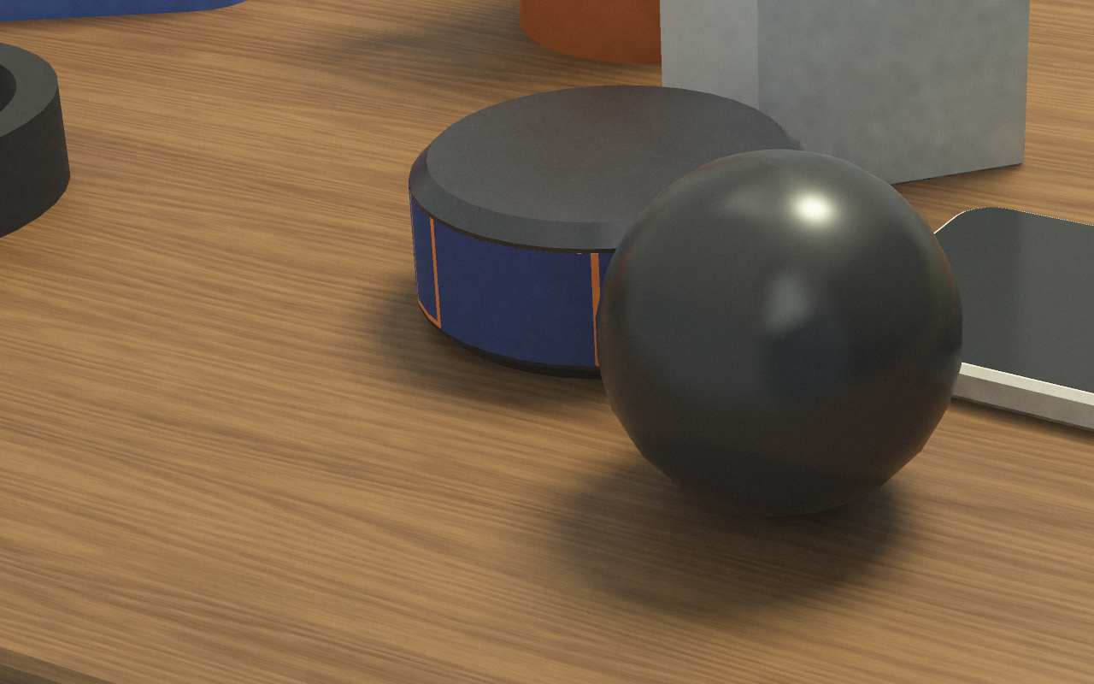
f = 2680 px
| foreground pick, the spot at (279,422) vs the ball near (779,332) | The ball near (779,332). |
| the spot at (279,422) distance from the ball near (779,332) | 126 mm. |
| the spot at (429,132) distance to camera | 677 mm. |
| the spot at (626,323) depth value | 470 mm. |
